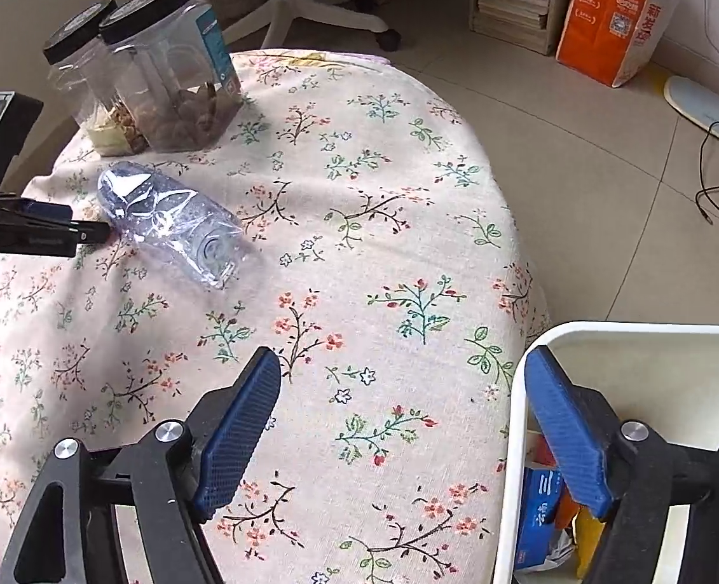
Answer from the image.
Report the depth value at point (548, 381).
9.7 cm
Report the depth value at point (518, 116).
69.5 cm
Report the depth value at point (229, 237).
26.5 cm
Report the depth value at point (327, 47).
88.1 cm
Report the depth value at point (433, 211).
26.7 cm
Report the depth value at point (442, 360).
22.0 cm
